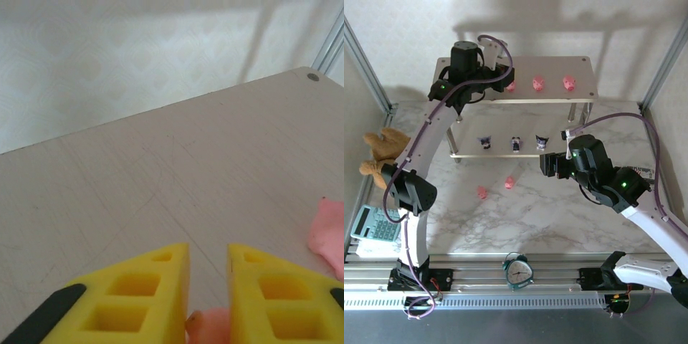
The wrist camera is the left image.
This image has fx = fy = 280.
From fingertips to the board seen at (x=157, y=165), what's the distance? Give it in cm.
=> 7.7 cm.
